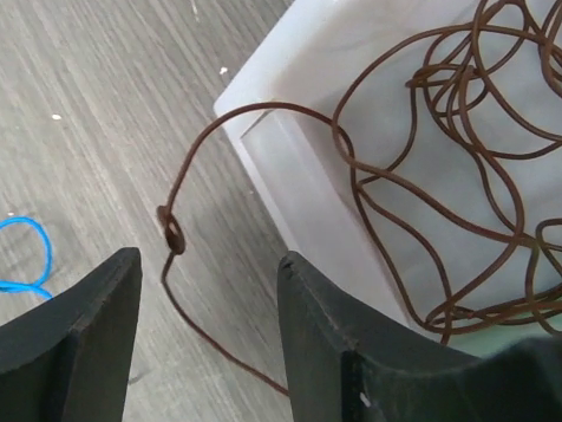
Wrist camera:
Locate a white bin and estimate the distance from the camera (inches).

(312, 162), 5.8 inches

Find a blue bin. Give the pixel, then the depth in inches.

Not in view.

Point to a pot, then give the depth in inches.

Not in view.

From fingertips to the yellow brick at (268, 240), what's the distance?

Yellow brick not found.

